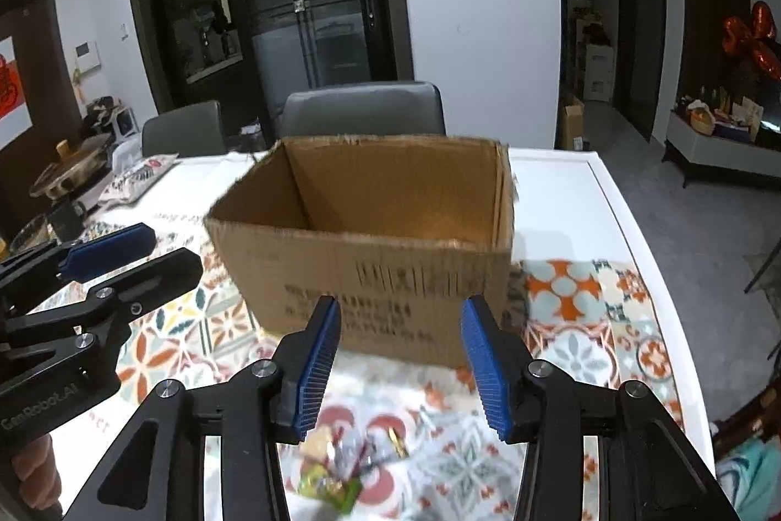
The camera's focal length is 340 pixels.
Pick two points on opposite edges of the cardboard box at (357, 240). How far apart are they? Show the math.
True size: about 20.1 cm
Edges: (349, 349), (365, 137)
Size in pixels = sqrt((365 - 349)^2 + (349 - 137)^2) = 213 px
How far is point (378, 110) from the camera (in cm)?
68.5
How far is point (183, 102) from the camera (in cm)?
175.8
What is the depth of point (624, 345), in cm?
26.1
